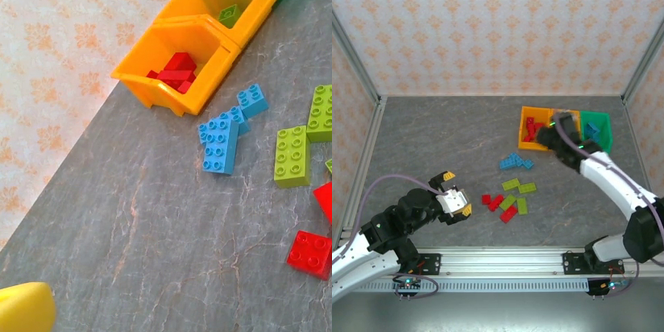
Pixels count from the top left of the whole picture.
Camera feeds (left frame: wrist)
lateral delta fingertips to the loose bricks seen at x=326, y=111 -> 12.1cm right.
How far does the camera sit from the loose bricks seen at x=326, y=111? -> 32.8cm.
